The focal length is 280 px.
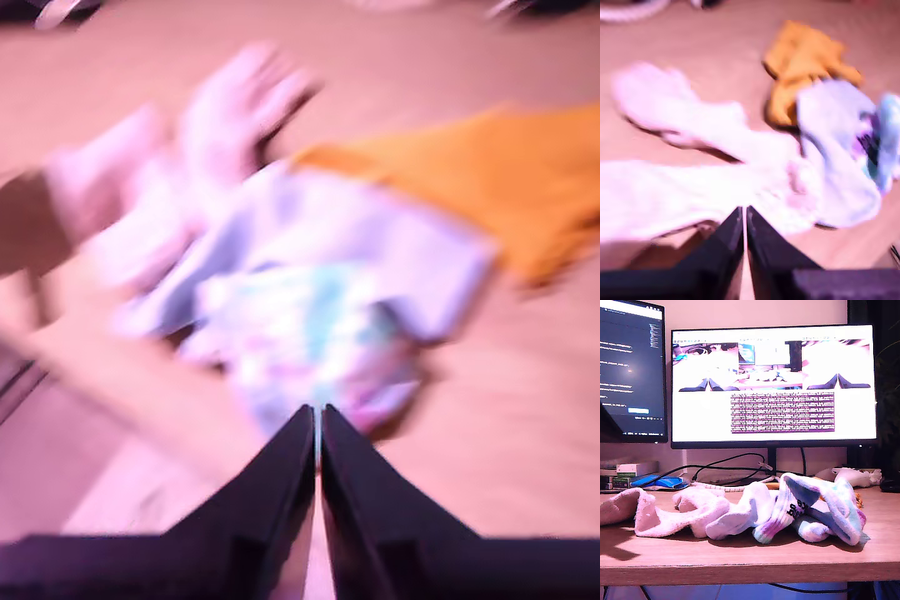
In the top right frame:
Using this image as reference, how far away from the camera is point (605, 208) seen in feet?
0.768

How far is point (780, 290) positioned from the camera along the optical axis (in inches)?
2.58

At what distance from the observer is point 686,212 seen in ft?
0.745

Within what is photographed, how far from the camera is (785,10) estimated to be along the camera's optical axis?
50.7 centimetres

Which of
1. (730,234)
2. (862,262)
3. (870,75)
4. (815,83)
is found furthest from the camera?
(870,75)

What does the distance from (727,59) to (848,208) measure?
249 millimetres

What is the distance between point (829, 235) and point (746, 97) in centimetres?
18.7

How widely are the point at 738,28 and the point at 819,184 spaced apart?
287 mm

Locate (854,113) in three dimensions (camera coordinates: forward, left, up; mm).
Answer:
(360, -129, 45)

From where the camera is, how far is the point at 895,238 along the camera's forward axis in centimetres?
29.1

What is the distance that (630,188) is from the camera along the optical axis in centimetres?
23.6

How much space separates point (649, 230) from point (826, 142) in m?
0.180

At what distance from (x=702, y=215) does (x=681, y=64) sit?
0.218m

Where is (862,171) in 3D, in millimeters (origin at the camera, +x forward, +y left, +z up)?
(275, -107, -21)

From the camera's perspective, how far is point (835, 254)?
0.265 metres

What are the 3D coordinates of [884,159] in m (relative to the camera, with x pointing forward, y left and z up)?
(0.286, -0.132, -0.010)

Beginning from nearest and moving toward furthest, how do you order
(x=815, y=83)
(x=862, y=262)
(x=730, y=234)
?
(x=730, y=234) < (x=862, y=262) < (x=815, y=83)

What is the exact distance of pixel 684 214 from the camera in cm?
22.5

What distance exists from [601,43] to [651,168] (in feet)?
0.682

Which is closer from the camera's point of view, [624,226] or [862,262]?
[624,226]

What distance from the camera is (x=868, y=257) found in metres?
0.271

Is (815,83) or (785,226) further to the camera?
(815,83)
